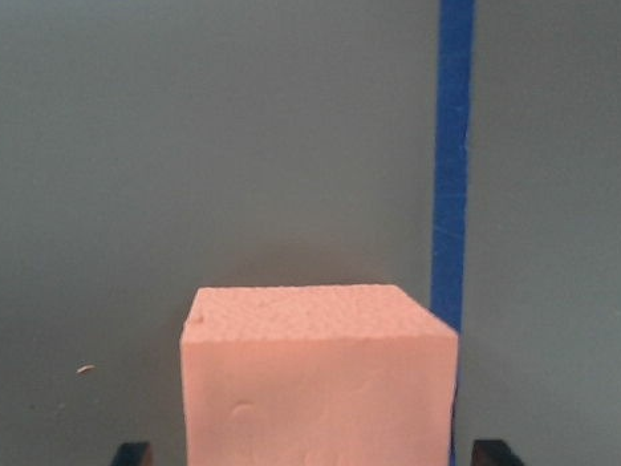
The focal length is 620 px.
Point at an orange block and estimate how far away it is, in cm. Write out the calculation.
Location: (319, 387)
Edges: (187, 446), (448, 440)
Apparent size = sqrt((448 - 187)^2 + (446 - 440)^2) = 261 px
True size: about 5.6 cm
Depth = focal length * true size / apparent size = 620 * 5.6 / 261 = 13.3 cm
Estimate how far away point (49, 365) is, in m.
0.191
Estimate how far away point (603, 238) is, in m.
0.189
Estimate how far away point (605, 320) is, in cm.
19.5
